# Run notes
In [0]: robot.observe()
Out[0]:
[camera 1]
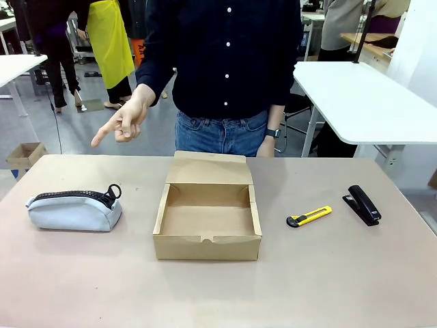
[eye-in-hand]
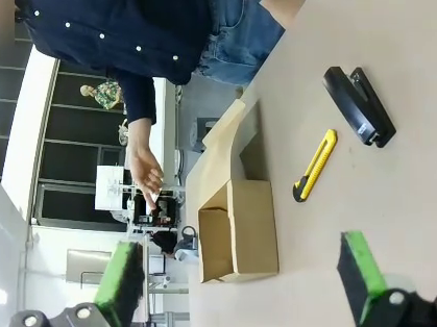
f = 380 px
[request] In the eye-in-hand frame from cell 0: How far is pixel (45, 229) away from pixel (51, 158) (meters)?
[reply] 1.342
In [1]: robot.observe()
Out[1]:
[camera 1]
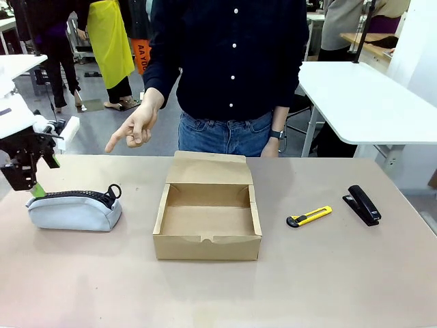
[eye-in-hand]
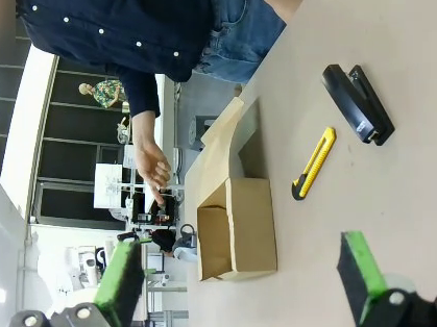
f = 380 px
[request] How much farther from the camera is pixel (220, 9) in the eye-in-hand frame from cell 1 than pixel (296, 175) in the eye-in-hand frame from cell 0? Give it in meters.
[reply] 0.184
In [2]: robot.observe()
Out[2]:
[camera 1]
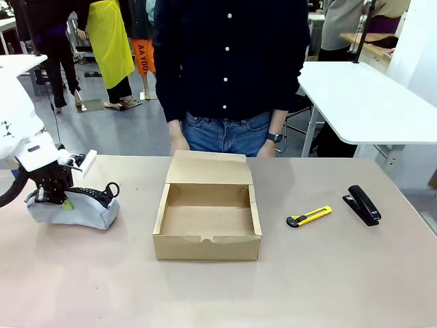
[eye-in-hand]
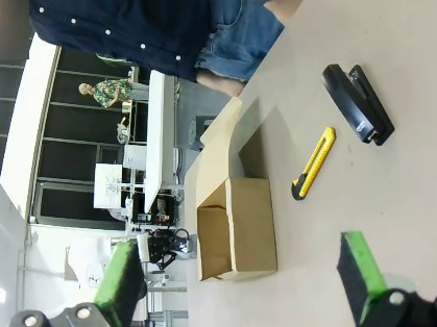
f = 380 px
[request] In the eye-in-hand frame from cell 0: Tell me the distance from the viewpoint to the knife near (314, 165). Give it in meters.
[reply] 0.577
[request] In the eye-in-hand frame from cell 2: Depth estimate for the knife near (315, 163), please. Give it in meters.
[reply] 0.562
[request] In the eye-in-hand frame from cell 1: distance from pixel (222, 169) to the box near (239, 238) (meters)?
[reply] 0.161
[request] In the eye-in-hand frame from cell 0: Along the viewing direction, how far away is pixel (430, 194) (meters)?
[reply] 0.357
